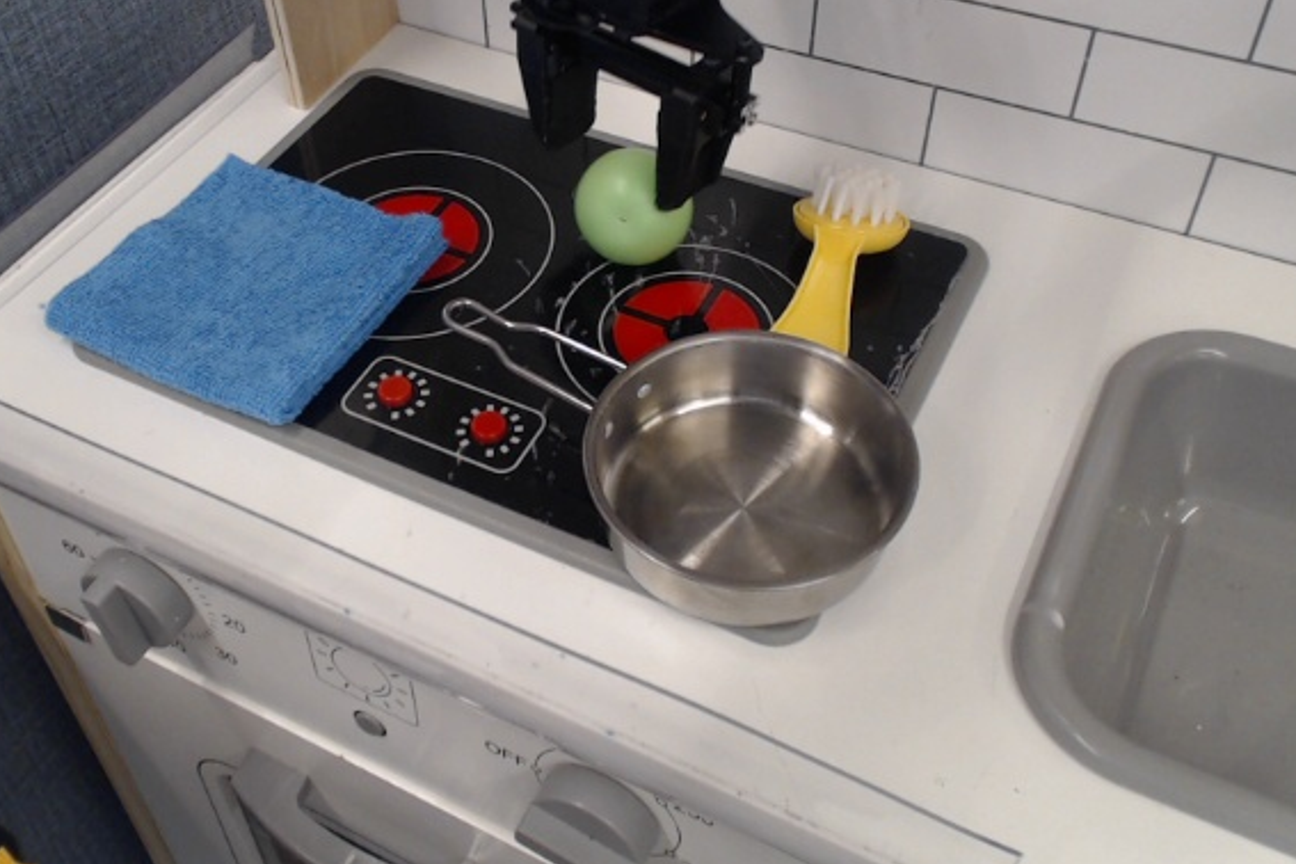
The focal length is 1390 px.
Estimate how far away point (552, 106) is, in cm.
49.7
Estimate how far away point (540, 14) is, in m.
0.48
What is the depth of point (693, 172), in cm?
46.3
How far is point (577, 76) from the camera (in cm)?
50.0
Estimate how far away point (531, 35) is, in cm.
47.8
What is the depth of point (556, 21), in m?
0.48
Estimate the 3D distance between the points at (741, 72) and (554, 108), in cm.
8.6
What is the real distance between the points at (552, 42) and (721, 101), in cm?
6.9
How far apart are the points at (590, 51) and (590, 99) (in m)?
0.04
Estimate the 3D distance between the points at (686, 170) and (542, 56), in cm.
6.6
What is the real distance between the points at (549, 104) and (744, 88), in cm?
8.2
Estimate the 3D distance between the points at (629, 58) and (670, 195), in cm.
4.8
